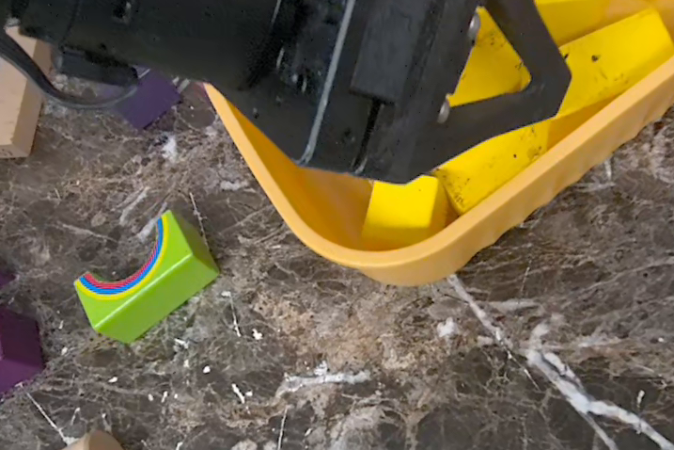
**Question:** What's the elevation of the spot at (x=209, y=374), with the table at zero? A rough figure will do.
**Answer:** Measured up from the table, the spot at (x=209, y=374) is at 0.00m.

